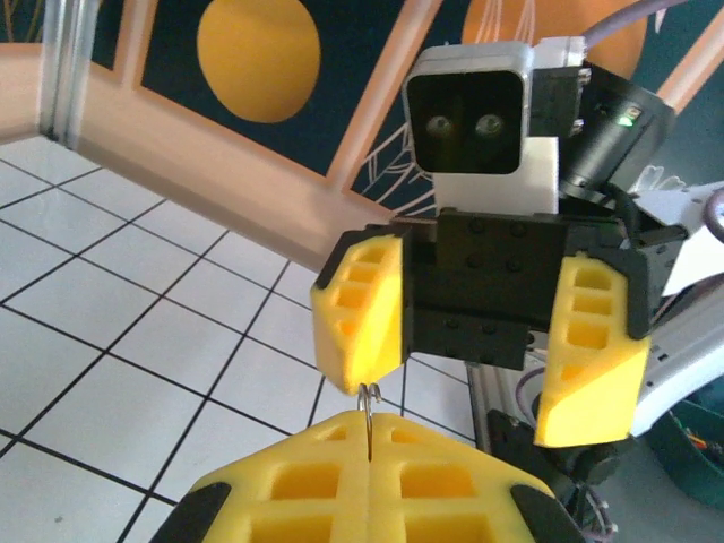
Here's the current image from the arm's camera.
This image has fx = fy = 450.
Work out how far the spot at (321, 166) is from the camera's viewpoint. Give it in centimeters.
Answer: Roughly 69.2 centimeters.
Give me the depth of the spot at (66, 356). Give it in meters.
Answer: Roughly 0.384 meters from the viewpoint.
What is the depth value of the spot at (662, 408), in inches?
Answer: Approximately 15.6 inches.
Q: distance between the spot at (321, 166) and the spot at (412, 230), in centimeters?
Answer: ~52.9 centimeters
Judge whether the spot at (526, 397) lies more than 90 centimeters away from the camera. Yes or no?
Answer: No.
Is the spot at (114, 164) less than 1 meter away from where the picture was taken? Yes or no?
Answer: Yes.
